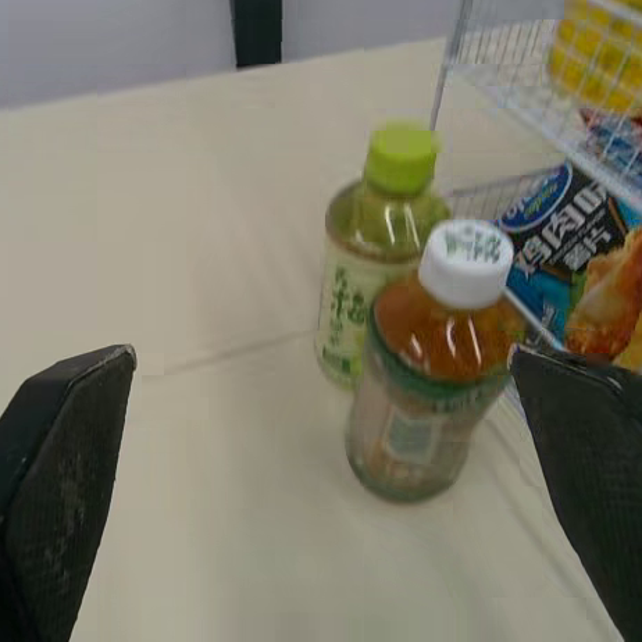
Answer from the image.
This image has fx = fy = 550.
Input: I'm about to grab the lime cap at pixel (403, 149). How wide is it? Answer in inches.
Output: about 1.1 inches
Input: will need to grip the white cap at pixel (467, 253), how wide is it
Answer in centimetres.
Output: about 2.9 centimetres
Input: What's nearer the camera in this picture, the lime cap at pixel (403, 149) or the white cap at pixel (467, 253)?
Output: the white cap
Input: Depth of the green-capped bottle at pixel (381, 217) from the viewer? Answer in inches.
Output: about 9.7 inches
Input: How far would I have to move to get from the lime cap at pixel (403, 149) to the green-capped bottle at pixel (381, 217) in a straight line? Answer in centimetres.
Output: about 3.1 centimetres
